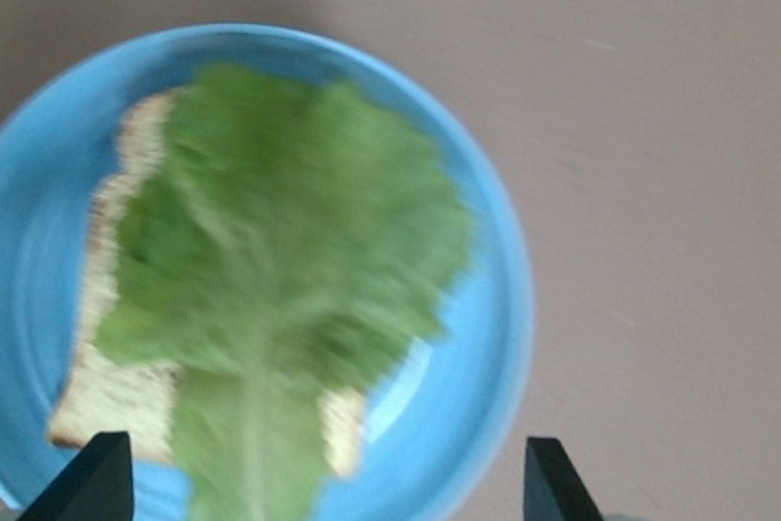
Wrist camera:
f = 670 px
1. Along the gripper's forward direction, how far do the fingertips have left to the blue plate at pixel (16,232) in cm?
6
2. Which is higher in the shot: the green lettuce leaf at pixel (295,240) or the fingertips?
the green lettuce leaf at pixel (295,240)
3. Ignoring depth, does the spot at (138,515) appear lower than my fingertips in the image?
yes
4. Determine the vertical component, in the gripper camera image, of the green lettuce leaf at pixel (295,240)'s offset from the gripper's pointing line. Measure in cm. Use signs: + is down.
-4
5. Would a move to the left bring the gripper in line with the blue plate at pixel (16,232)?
yes
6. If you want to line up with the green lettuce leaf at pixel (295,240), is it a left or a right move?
left
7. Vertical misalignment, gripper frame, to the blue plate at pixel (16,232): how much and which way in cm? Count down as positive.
-5
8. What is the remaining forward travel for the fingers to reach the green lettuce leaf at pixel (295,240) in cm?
5
